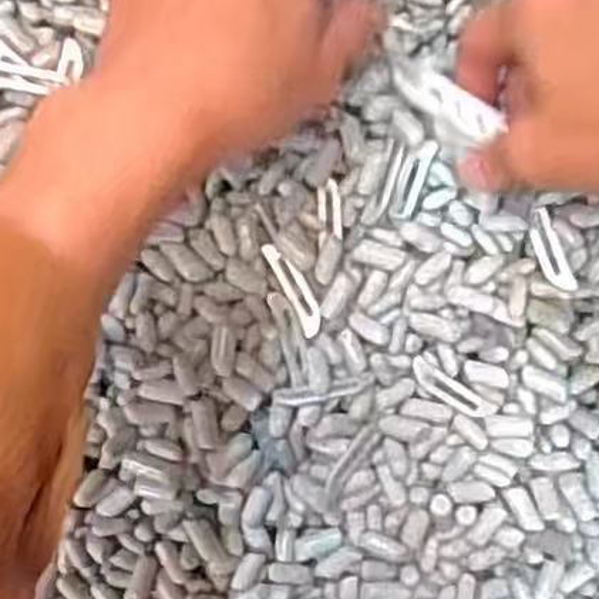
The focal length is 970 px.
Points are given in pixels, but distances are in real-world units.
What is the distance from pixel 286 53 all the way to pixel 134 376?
0.472ft

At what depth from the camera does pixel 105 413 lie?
39.3 centimetres

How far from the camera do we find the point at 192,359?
382 mm

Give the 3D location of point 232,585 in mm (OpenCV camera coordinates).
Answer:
(-28, 122, 403)

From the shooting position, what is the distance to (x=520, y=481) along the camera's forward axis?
0.388 meters

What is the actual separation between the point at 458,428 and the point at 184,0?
7.63 inches

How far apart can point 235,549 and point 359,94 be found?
0.191 m

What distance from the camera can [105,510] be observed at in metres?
0.400

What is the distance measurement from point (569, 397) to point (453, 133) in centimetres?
11.7

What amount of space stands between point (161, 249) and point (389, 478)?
130 millimetres

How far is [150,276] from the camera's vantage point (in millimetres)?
384

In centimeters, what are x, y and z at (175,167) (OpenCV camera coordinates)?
(-3.4, -3.6, 27.2)

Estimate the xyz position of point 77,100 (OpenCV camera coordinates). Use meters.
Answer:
(-0.063, -0.056, 0.283)

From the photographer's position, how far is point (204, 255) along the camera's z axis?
38.3cm

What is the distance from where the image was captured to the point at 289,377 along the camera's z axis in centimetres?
38.6

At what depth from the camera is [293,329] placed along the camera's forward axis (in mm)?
384

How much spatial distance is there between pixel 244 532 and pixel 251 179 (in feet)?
0.473

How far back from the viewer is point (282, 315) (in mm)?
382
